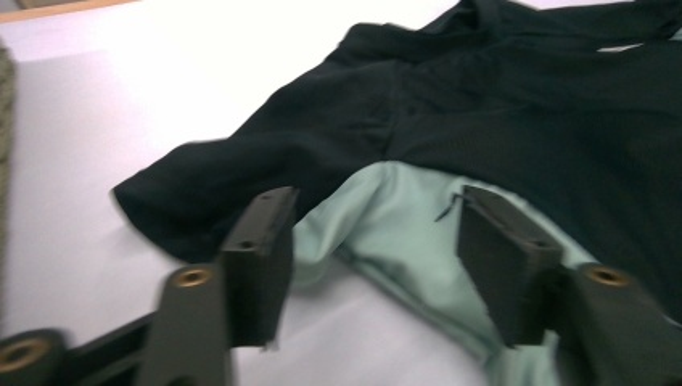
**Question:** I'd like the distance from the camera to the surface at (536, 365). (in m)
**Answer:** 0.095 m

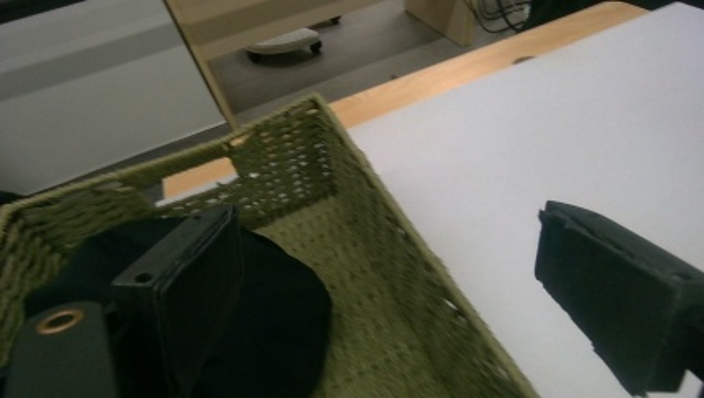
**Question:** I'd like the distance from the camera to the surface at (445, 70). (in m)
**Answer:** 0.557 m

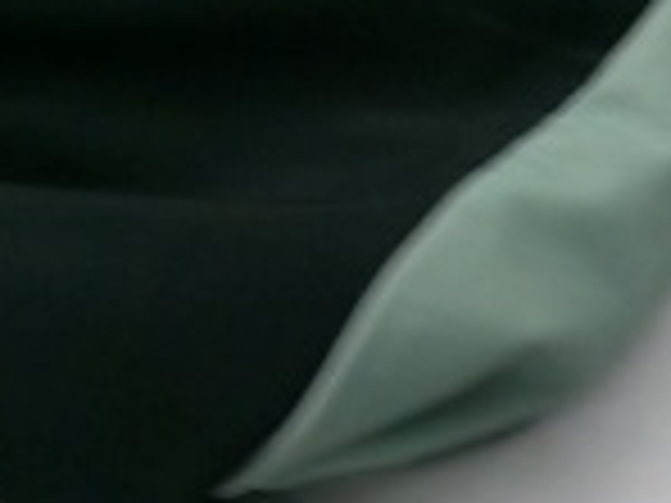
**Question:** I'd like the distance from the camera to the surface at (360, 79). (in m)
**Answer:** 0.172 m

